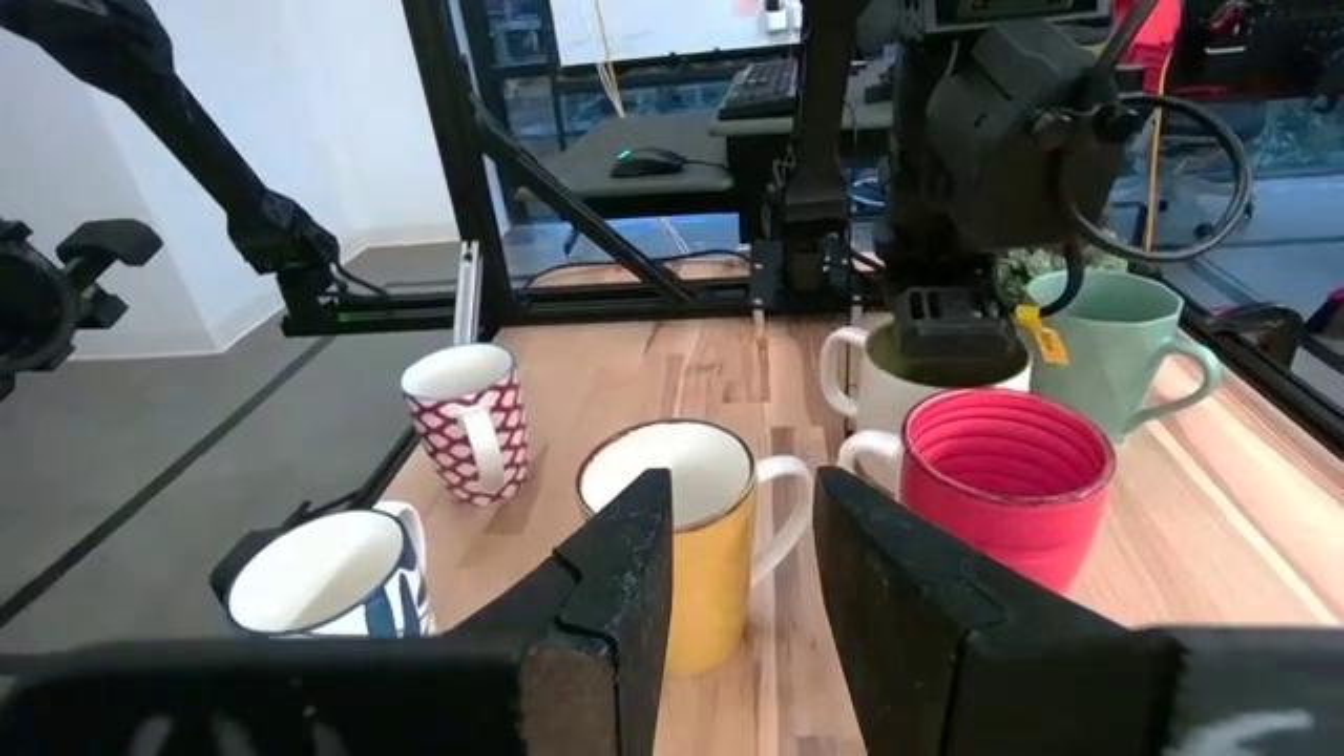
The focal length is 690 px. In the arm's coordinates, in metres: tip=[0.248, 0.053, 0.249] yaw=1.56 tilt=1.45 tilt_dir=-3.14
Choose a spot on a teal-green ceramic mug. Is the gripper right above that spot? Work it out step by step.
Teal-green ceramic mug: at (1124, 347)
Going straight down, the gripper lands: below the image
Offset right in the image: about 0.240 m
Offset up in the image: about 0.279 m
Image right, in the arm's axes = (cos(yaw), sin(yaw)) = (cos(1.56), sin(1.56)) = (0.011, 1.000)
Image up, in the arm's axes = (-sin(yaw), cos(yaw)) = (-1.000, 0.011)
Move = offset right * image right + offset up * image up = 0.240 * (0.011, 1.000) + 0.279 * (-1.000, 0.011) = (-0.276, 0.243) m
Goal = tip + move = (0.248, 0.053) + (-0.276, 0.243) = (-0.028, 0.296) m
Length of the move = sqrt((-0.276)^2 + 0.243^2) = 0.368 m
Lined up (within 0.02 m)? 0.368 >= 0.02, so no
